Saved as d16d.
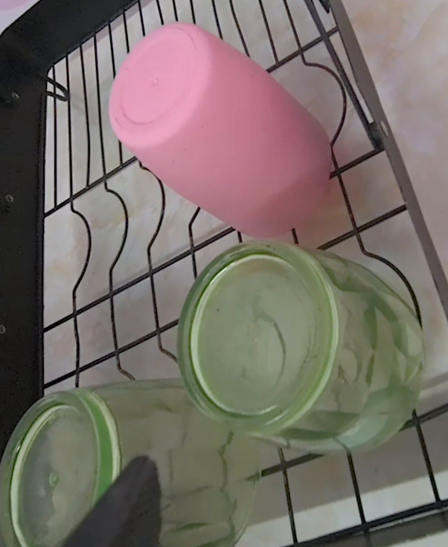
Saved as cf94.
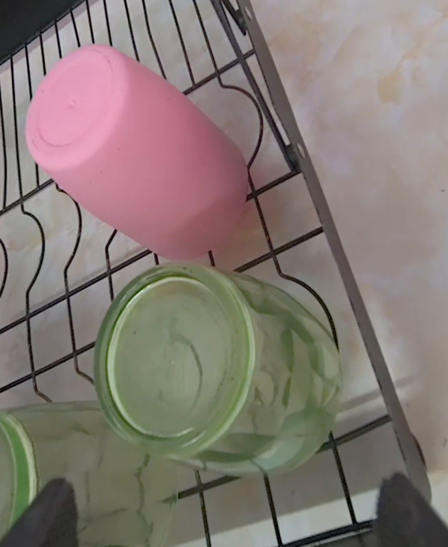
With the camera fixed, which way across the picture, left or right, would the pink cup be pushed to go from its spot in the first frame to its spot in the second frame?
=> left
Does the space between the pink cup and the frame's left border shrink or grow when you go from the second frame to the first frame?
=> grow
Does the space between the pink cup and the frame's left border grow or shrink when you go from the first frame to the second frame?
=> shrink
